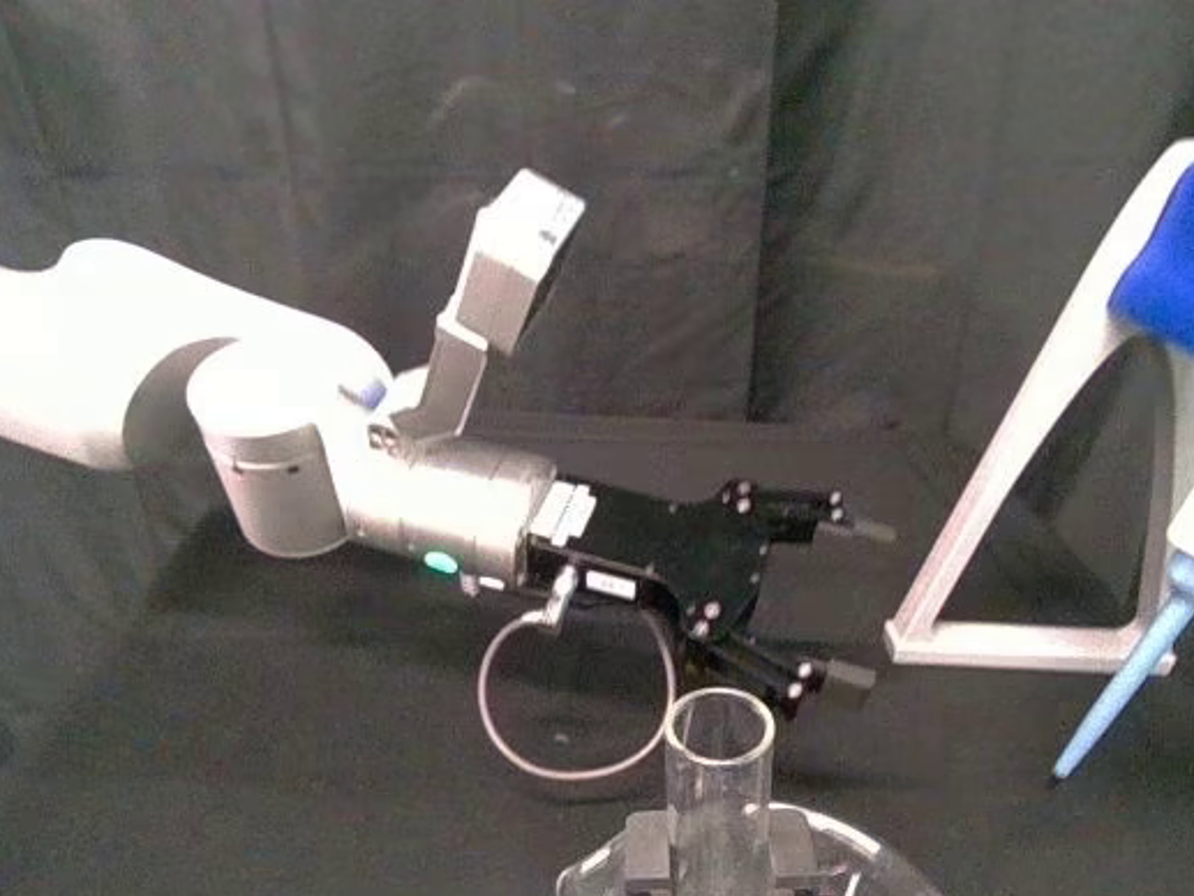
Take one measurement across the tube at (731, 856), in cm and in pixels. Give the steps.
Physical size ≈ 1.5 cm
Edges: (670, 856), (767, 856)
Size in the image = 767 - 670 = 97 px
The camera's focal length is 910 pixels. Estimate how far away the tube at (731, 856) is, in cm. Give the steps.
Depth = focal length · physical size / size in the image = 910 · 1.5 / 97 = 14.1 cm
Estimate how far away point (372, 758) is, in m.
0.420
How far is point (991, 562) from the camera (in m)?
0.625
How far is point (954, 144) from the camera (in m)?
0.710
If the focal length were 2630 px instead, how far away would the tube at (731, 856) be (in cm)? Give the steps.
Depth = focal length · physical size / size in the image = 2630 · 1.5 / 97 = 40.7 cm
